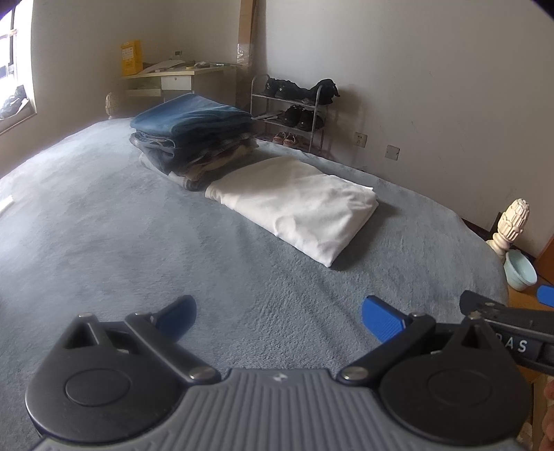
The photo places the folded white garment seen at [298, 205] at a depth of 0.49 m.
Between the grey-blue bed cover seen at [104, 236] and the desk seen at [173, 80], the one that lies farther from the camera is the desk.
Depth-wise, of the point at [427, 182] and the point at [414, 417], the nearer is the point at [414, 417].
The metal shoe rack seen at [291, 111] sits 1.53 m from the camera.
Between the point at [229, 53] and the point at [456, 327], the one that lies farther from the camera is the point at [229, 53].
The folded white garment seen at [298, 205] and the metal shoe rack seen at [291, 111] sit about 1.26 m from each other.
